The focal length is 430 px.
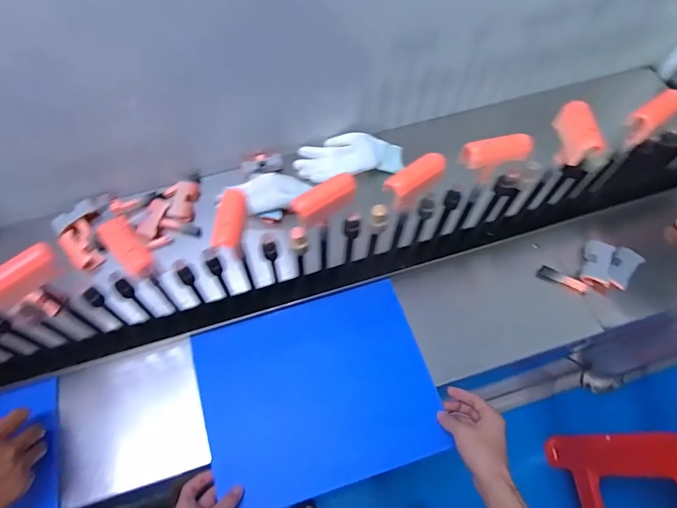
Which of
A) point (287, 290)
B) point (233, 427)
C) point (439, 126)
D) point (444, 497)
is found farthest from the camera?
point (444, 497)

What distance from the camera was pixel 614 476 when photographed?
1.124 m

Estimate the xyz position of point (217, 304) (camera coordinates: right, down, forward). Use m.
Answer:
(-0.190, 0.079, 0.663)

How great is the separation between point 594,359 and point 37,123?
1631mm

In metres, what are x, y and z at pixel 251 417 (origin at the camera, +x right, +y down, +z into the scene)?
(-0.131, 0.244, 0.635)

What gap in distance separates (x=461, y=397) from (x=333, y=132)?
1.776 ft

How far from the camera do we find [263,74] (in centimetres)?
79.5

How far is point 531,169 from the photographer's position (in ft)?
2.026

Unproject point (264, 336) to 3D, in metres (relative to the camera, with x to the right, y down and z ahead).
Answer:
(-0.118, 0.128, 0.666)

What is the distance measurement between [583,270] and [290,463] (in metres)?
0.571

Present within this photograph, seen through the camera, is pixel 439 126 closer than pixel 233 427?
No

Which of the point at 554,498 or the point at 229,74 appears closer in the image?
the point at 229,74

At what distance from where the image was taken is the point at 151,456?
138.0 cm

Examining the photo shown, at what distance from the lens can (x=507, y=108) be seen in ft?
3.148

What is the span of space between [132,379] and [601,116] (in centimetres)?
144.6

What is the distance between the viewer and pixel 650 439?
1.059m

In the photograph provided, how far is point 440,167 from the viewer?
0.522 meters

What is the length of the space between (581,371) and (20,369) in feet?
5.152

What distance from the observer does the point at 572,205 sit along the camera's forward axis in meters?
0.773

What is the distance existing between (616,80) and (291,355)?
0.966 metres

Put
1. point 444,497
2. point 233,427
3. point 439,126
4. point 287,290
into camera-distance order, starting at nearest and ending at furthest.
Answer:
point 233,427 < point 287,290 < point 439,126 < point 444,497

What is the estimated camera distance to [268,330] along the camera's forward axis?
0.669 metres
